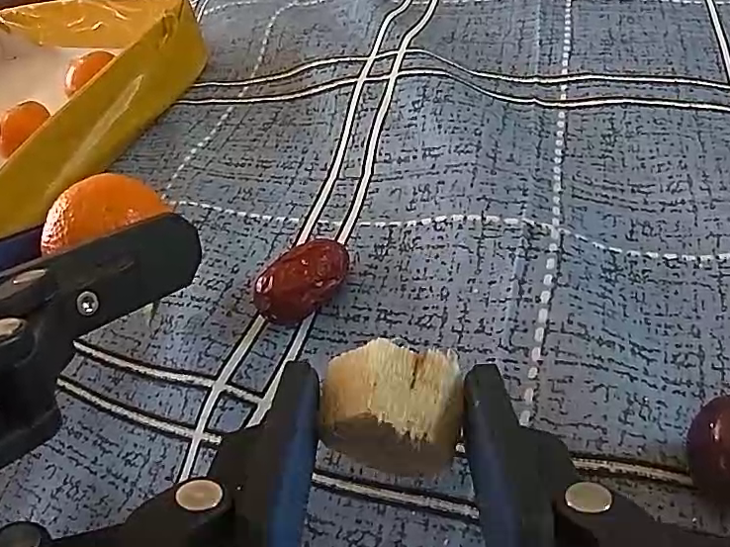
Would you mind estimating how wide the red date is? About 1.9 centimetres.
Give the 3D distance separating the red date near column 301, row 279 and the pale cut chunk near column 390, row 408. About 7.4 centimetres.
wondering how long the red date is About 3.2 centimetres.
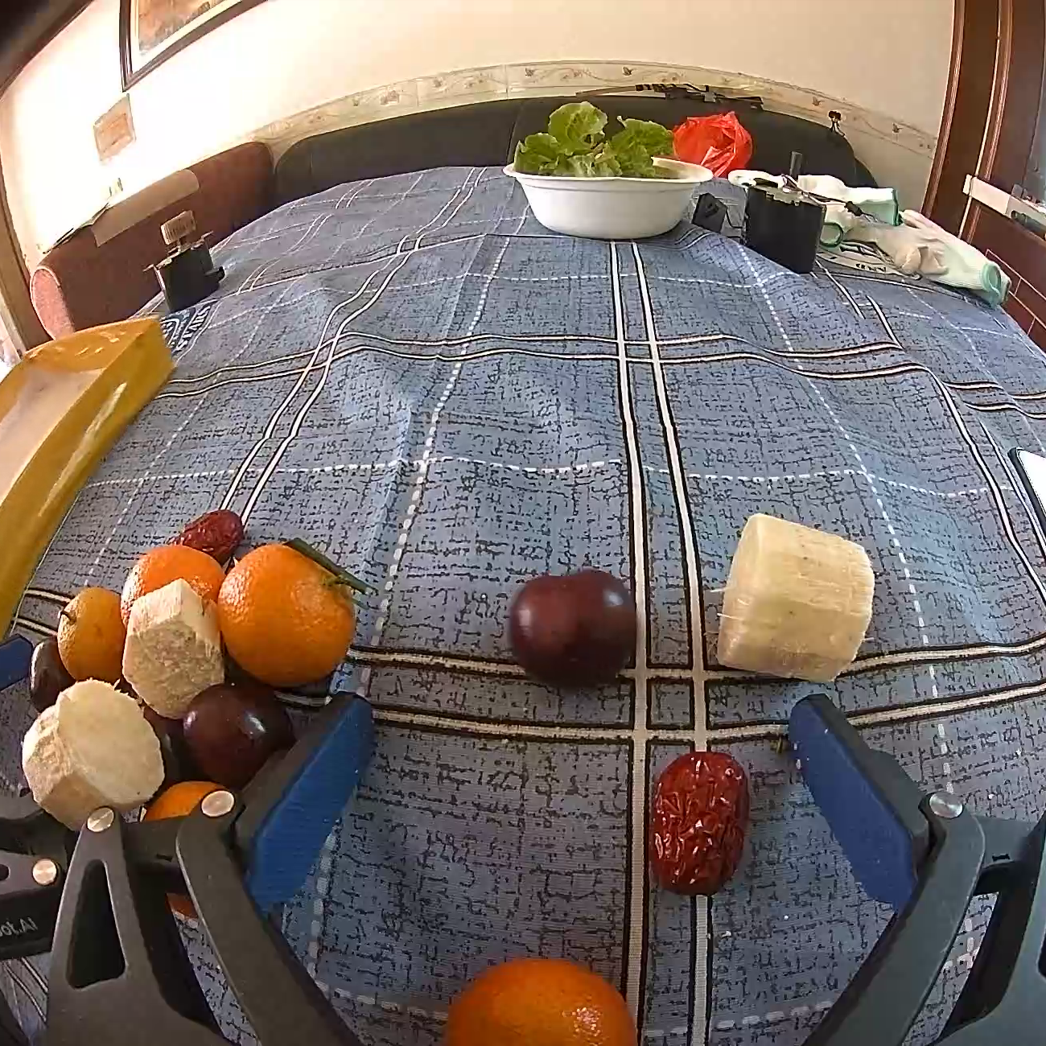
Would you mind estimating how wide the round dark-purple plum is? About 2.9 centimetres.
